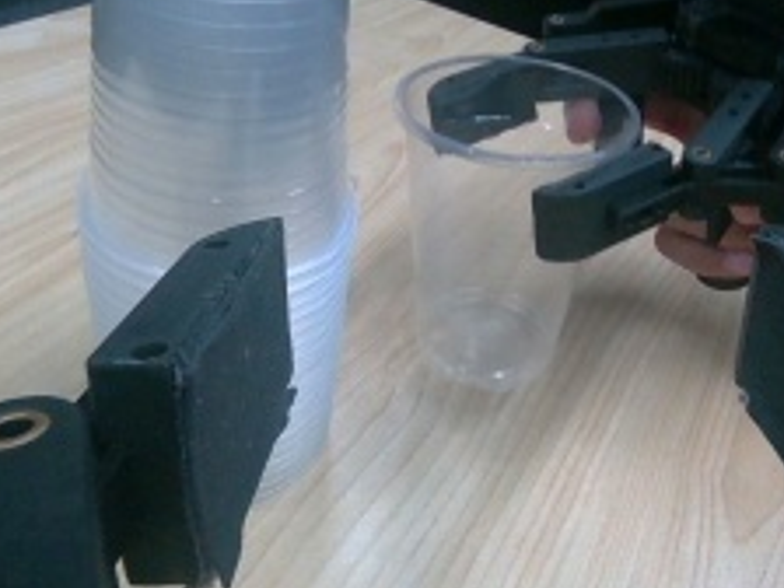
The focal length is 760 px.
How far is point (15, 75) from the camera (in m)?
0.418
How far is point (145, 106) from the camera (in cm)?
15.9
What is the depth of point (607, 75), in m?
0.262
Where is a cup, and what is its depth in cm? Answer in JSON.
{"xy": [491, 106], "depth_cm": 25.4}
